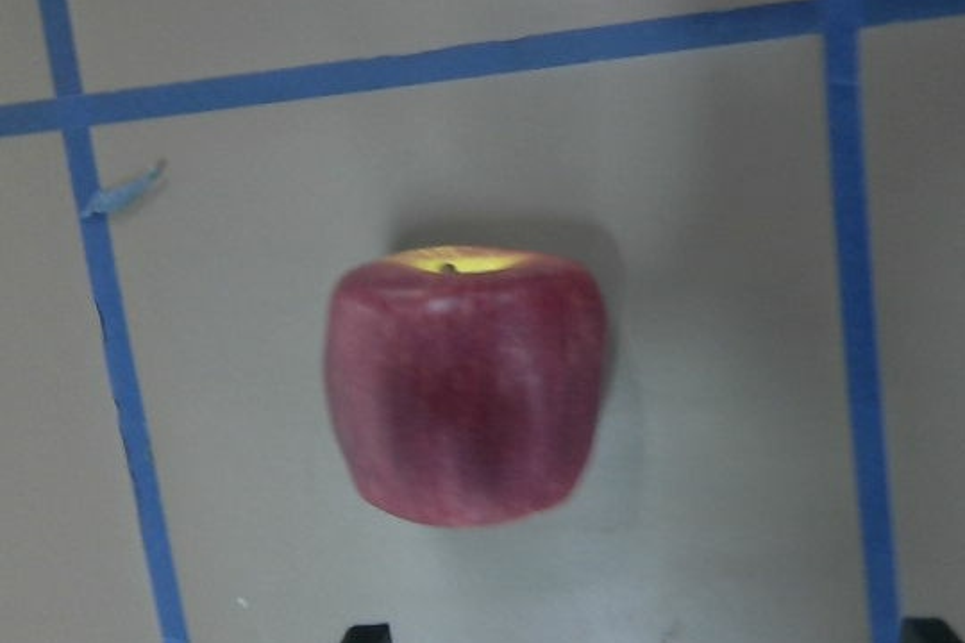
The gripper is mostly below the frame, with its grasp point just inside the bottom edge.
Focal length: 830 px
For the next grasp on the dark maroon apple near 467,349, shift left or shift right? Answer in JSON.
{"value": "left"}

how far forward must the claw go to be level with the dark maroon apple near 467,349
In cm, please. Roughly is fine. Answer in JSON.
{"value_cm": 7}

